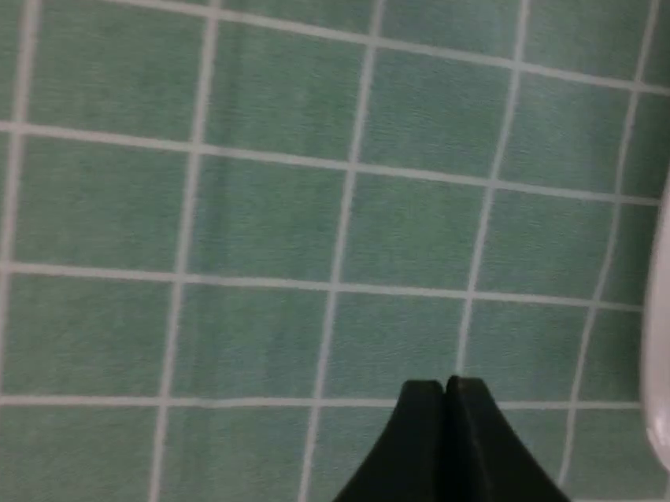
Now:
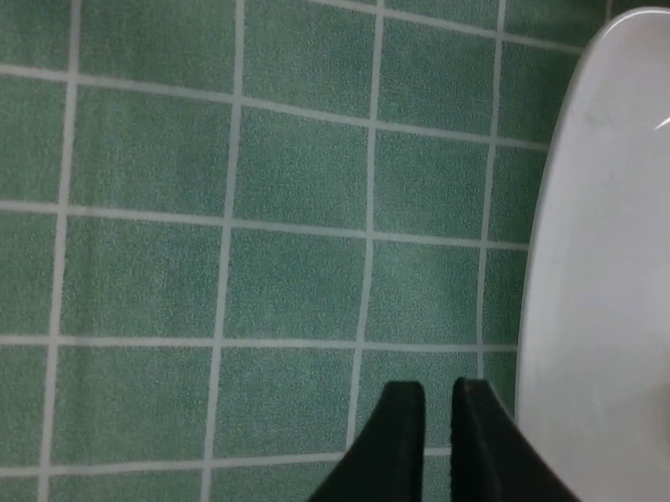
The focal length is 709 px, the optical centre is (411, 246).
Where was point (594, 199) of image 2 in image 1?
out of view
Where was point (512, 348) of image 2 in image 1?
[653, 202]
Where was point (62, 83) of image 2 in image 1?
out of view
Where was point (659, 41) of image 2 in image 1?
out of view
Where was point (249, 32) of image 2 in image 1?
out of view
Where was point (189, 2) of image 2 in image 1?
out of view
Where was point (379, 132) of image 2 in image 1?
out of view
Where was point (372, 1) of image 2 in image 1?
out of view
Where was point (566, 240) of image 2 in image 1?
out of view
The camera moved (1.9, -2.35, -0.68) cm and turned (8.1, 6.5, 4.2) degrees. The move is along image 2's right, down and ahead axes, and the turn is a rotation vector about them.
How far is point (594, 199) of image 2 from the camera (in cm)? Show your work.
In image 1: out of view, so can't triangulate
Depth by eye ≈ 28.2 cm
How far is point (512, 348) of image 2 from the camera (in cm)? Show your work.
In image 1: (653, 202)
Lens distortion: small
Without the rotation = (653, 202) rotated by (-8.1, -6.5, -4.2) degrees = (566, 288)
Parallax in y = 288 − 348 = -60 px
Pixels from centre = 288 − 246 = 42 px
Depth = (focal length × move down − pixels from centre × move ahead) ÷ parallax = (709 × (-2.35) − 42 × (-0.68)) ÷ (-60) = (-1666.15 − (-28.56)) ÷ (-60) = -1637.59 ÷ (-60) = 27.3 cm
